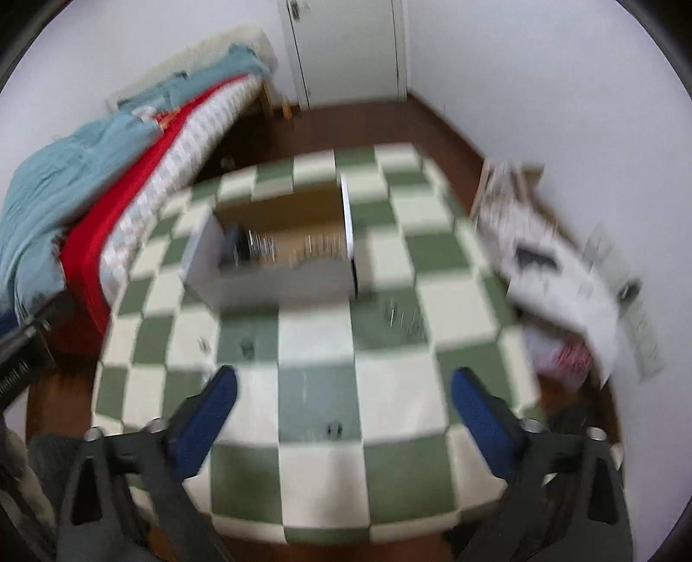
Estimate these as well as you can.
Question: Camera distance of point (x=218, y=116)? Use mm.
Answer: 859 mm or so.

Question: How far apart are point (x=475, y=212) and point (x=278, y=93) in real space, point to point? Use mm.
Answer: Best guess: 2013 mm.

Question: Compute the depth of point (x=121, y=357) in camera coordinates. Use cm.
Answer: Point (x=121, y=357) sits about 28 cm away.

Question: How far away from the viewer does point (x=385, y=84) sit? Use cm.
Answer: 175 cm from the camera.

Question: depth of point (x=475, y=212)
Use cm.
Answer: It's roughly 71 cm from the lens.

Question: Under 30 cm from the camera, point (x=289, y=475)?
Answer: yes

